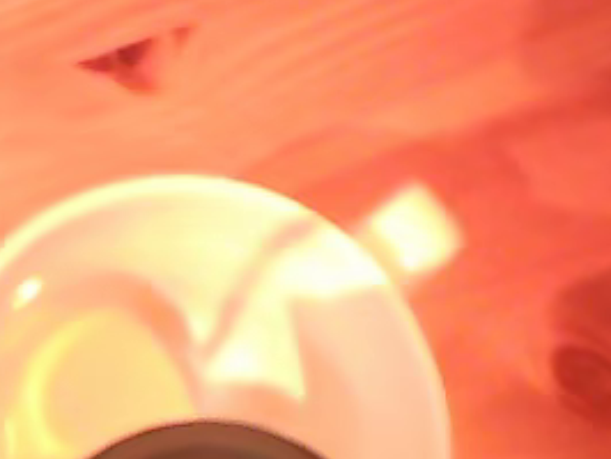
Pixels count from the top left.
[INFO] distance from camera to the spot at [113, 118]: 24.7cm
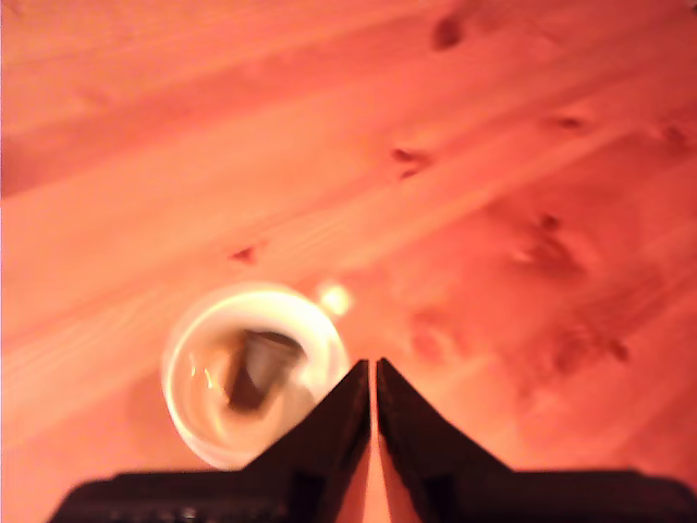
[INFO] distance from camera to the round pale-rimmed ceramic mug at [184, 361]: 22.9cm
